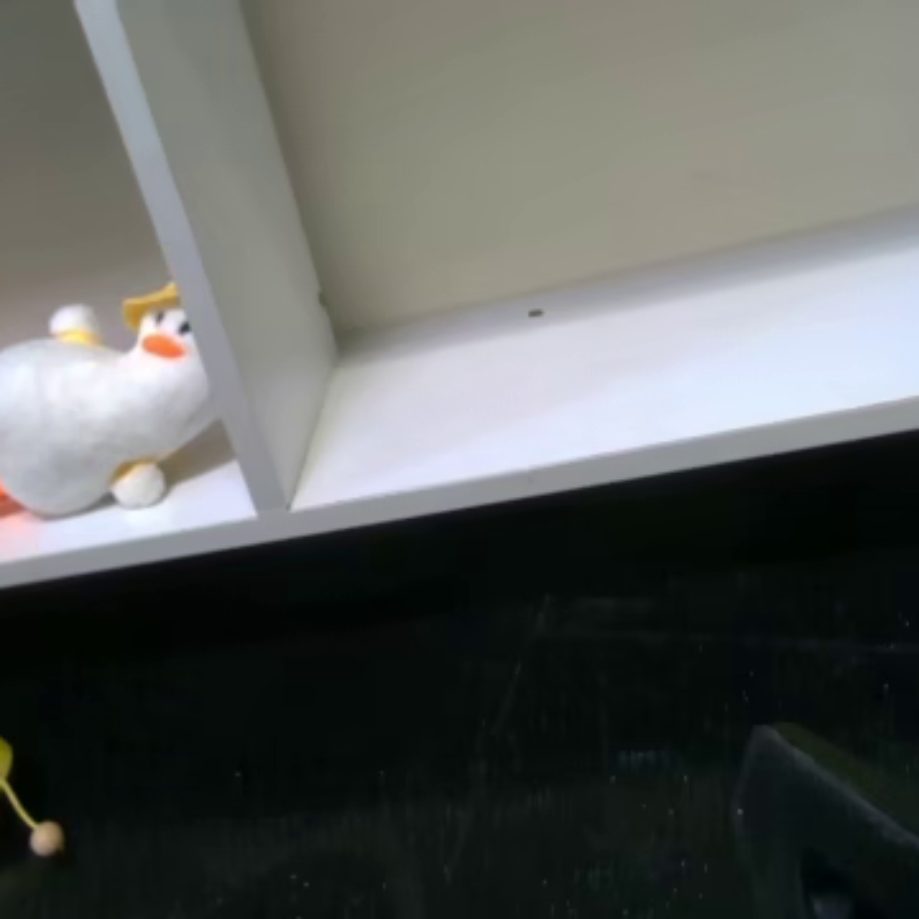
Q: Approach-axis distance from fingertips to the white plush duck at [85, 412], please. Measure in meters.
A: 0.235
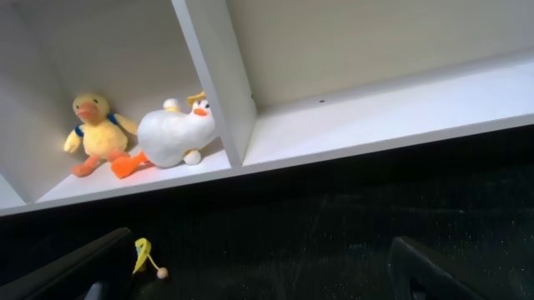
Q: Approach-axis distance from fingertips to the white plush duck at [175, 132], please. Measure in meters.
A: 0.236
